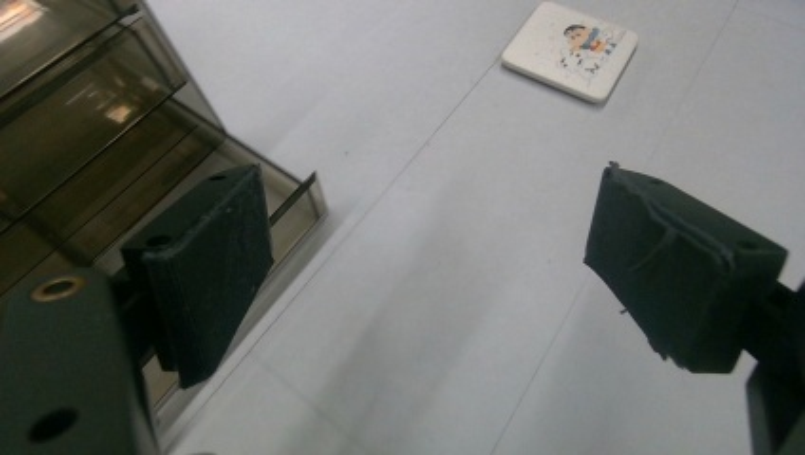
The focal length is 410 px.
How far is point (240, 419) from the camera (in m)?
0.15
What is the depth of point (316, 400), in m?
0.15
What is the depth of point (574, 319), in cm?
16.0
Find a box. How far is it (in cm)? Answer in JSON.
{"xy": [86, 143], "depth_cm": 15.2}
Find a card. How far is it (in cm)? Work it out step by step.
Pixel: (570, 50)
Endpoints: (520, 29), (622, 72)
Span in the image = √((622 − 520)² + (72 − 29)²) = 111 px
True span ≈ 5.9 cm
Distance = focal length × true span / span in the image = 410 × 5.9 / 111 = 21.8 cm
